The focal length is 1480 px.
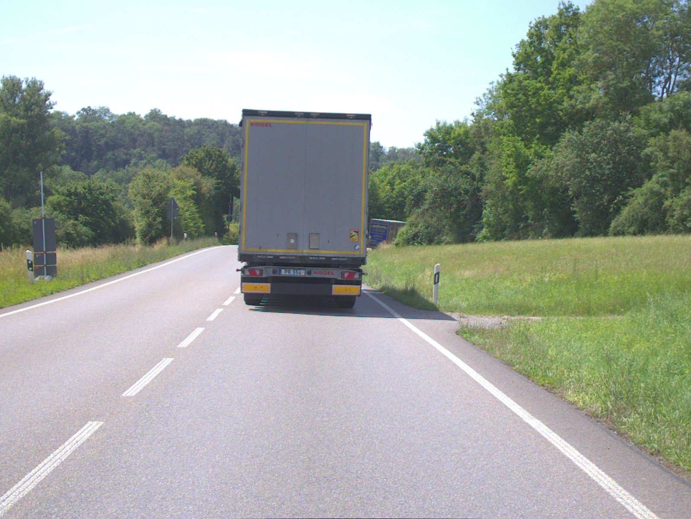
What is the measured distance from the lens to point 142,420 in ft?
40.0

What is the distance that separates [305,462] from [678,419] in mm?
3885

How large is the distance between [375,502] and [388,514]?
0.36m

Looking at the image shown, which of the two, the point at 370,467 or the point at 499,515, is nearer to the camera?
the point at 499,515

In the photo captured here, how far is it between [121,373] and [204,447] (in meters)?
5.52

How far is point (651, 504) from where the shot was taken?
8.71m

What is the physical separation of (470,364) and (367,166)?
10.7m

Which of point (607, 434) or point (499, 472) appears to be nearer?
point (499, 472)

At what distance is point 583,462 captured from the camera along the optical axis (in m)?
10.3

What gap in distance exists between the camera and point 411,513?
27.2ft

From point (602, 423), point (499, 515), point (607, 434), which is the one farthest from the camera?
point (602, 423)

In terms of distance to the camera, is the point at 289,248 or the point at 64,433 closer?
the point at 64,433

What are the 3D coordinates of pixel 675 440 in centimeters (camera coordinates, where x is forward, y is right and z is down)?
(1116, 249, 136)

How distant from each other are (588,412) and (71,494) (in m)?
6.27

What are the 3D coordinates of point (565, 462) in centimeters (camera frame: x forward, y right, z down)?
(1032, 154, 140)

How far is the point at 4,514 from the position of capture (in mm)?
8126

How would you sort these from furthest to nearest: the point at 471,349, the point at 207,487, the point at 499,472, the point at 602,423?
the point at 471,349
the point at 602,423
the point at 499,472
the point at 207,487

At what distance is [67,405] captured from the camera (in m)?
13.1

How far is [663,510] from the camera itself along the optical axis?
28.1 feet

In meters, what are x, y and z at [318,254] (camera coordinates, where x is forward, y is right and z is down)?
(28.58, -0.52, -0.10)

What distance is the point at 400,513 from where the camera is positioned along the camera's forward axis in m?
8.36

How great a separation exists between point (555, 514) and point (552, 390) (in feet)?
23.5

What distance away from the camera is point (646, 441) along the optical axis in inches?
454
